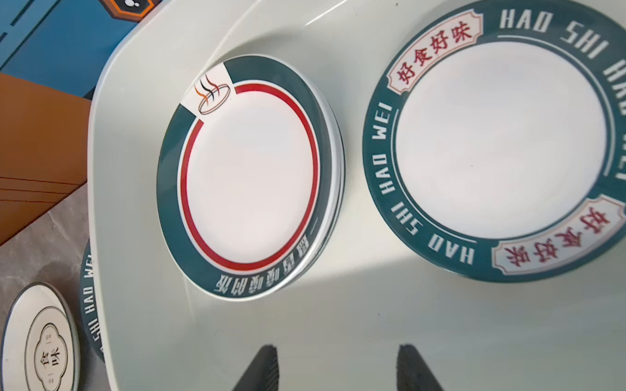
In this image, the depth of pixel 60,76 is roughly 31 cm.
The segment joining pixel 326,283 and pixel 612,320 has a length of 19 cm.
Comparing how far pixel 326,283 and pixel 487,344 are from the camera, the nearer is pixel 487,344.
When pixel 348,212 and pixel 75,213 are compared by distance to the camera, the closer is pixel 348,212.
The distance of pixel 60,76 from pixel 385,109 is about 31 cm.
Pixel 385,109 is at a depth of 24 cm.
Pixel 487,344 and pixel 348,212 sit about 13 cm from each other.
